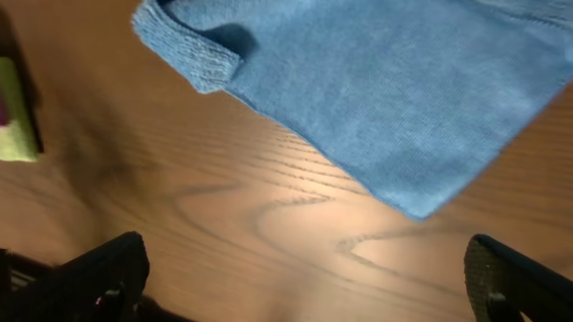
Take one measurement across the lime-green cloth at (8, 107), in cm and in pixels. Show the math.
Real size ≈ 12.4 cm
Endpoints: (8, 59), (8, 159)
Size in the image = 159 − 59 = 100 px
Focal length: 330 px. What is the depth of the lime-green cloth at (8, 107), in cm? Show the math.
Distance = focal length × real size ÷ size in the image = 330 × 12.4 ÷ 100 = 40.9 cm
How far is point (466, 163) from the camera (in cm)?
23.4
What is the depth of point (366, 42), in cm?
23.6
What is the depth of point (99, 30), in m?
0.327
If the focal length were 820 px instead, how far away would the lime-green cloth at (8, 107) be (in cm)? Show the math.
Distance = focal length × real size ÷ size in the image = 820 × 12.4 ÷ 100 = 101.7 cm
